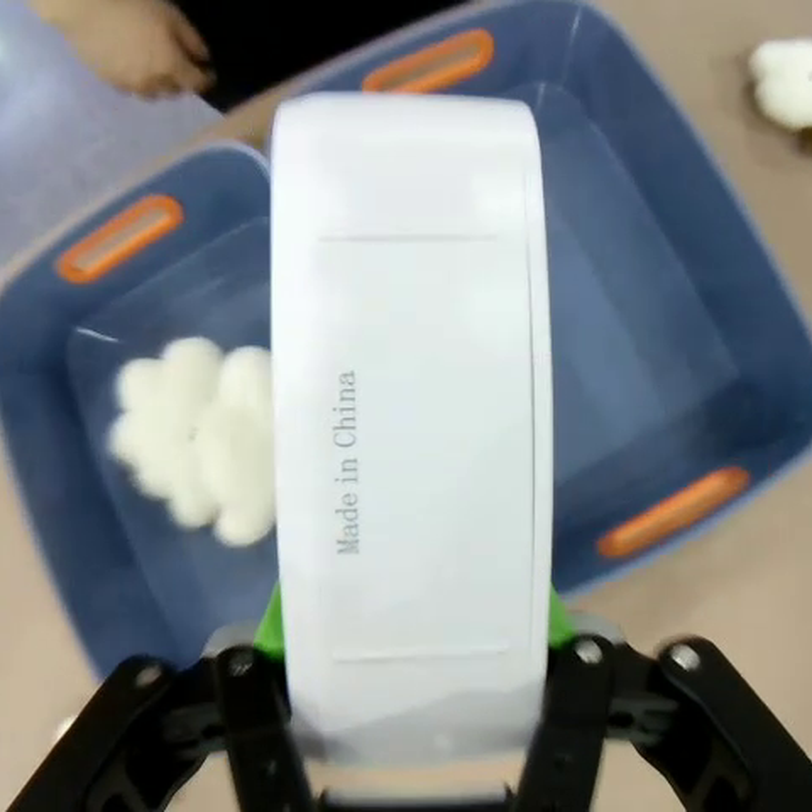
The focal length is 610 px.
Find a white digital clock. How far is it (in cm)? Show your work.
Pixel: (410, 423)
Edges: (274, 430), (551, 422)
Span in pixels = √((551 - 274)² + (430 - 422)²) = 277 px
Actual span ≈ 4.8 cm
Distance from the camera = focal length × actual span / span in pixels = 610 × 4.8 / 277 = 10.6 cm
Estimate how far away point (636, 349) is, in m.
0.35
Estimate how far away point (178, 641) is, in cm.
35.5
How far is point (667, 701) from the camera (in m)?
0.10
